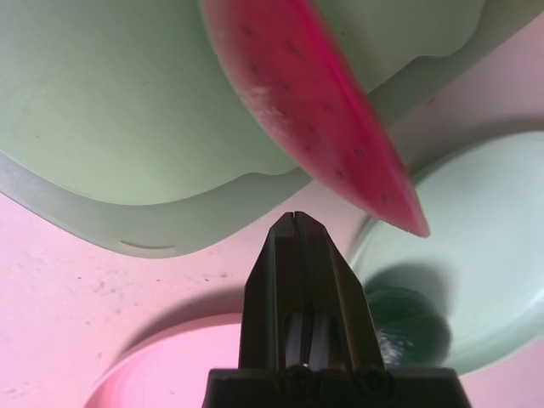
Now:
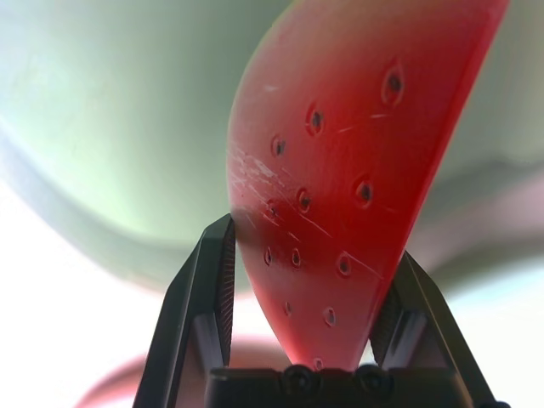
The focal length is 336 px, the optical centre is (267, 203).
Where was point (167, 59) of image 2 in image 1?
[101, 36]
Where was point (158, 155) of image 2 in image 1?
[119, 126]
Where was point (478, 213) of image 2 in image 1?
[420, 116]
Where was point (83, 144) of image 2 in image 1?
[52, 131]
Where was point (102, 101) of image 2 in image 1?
[57, 88]
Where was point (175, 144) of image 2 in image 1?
[131, 113]
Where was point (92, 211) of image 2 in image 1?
[76, 190]
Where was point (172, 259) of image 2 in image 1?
[157, 219]
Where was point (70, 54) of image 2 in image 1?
[17, 51]
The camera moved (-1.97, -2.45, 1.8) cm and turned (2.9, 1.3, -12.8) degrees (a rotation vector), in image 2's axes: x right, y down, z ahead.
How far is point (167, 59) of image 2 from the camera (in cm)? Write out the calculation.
Same point in image 1: (101, 36)
Lens distortion: small
Without the rotation = (101, 36) rotated by (-2.9, -1.3, 12.8) degrees = (135, 22)
Parallax in y = 22 - 59 = -37 px
Pixels from centre = 22 - 203 = -181 px
Depth = (focal length * move down - pixels from centre * move ahead) / parallax = (336 * (-2.45) - (-181) * 1.8) / (-37) = (-823.2 - (-325.8)) / (-37) = -497.4 / (-37) = 13.4 cm
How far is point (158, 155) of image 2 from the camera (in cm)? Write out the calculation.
Same point in image 1: (119, 126)
Lens distortion: small
Without the rotation = (119, 126) rotated by (-2.9, -1.3, 12.8) degrees = (131, 111)
Parallax in y = 111 - 155 = -44 px
Pixels from centre = 111 - 203 = -92 px
Depth = (focal length * move down - pixels from centre * move ahead) / parallax = (336 * (-2.45) - (-92) * 1.8) / (-44) = (-823.2 - (-165.6)) / (-44) = -657.6 / (-44) = 14.9 cm
